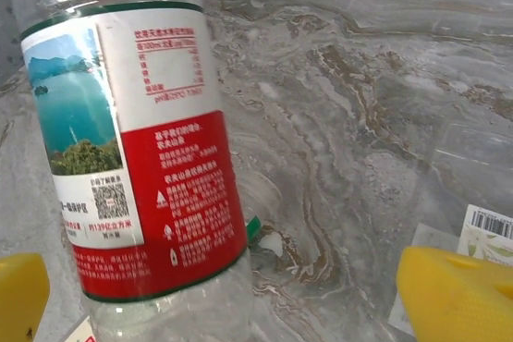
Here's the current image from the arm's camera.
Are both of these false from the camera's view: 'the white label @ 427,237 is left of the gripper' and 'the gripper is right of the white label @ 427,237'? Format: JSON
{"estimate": "yes"}
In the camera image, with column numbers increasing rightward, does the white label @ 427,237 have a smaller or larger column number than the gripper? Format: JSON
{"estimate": "larger"}
